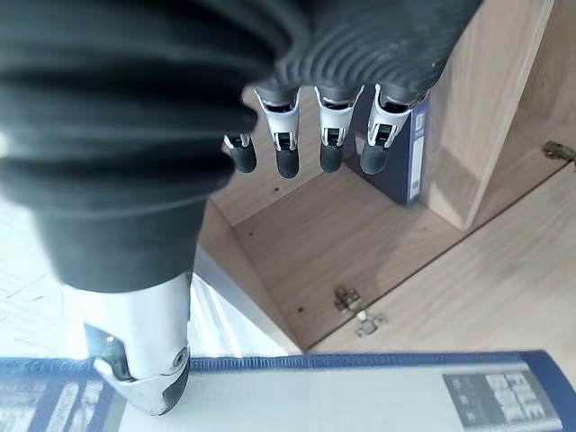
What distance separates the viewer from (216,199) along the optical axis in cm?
58.4

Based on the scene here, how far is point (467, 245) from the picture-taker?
506mm

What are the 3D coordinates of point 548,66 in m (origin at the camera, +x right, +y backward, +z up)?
(0.581, -0.588, 0.344)

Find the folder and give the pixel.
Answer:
(360, 389)

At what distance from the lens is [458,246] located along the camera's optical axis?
0.508 meters

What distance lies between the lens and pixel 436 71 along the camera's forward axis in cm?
7.9

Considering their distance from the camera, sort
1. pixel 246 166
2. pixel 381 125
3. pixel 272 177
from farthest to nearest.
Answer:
pixel 272 177 → pixel 246 166 → pixel 381 125

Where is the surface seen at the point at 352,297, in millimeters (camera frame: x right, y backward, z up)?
(136, -493, -118)

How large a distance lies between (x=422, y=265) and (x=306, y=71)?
516 millimetres

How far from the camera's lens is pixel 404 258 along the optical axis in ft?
1.691

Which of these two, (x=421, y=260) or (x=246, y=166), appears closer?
(x=246, y=166)

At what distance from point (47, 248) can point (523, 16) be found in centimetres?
46.0

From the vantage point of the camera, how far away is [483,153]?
424mm

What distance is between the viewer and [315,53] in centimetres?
6.0

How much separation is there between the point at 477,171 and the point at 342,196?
24.1 centimetres

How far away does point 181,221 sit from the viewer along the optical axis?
6.6 centimetres

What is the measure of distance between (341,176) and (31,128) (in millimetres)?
638

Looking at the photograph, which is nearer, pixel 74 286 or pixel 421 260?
pixel 74 286
